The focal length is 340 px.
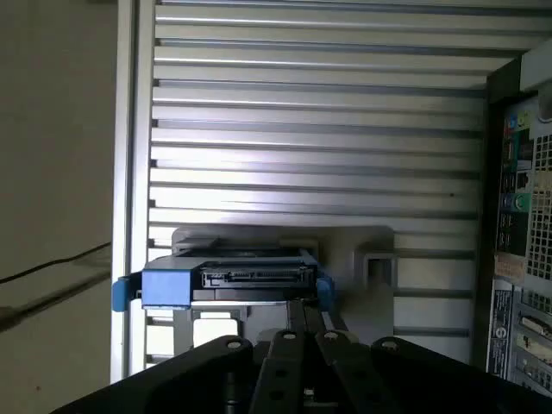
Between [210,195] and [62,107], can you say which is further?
[62,107]

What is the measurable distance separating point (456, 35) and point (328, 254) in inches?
9.84

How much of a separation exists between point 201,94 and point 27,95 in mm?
1145

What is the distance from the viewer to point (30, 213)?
3.782 ft

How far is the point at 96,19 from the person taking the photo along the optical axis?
3.709 ft

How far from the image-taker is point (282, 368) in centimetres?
9.4

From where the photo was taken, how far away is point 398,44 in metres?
0.334

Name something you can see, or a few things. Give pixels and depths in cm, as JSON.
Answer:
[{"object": "disk", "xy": [254, 279], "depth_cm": 18.5}]

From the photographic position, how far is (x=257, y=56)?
339mm

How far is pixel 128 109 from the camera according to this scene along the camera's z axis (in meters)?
0.342

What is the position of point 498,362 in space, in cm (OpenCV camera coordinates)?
(19.6, 13.3, 29.7)

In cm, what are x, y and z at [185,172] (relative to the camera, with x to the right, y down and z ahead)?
(-9.1, -4.0, 34.2)

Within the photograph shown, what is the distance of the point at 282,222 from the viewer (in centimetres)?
33.9

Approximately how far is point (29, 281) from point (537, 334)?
1388 millimetres

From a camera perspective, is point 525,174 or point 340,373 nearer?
point 340,373

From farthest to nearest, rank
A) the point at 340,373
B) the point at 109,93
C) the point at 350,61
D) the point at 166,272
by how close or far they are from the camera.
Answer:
1. the point at 109,93
2. the point at 350,61
3. the point at 166,272
4. the point at 340,373

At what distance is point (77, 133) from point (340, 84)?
1.095m

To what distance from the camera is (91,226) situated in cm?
114.4
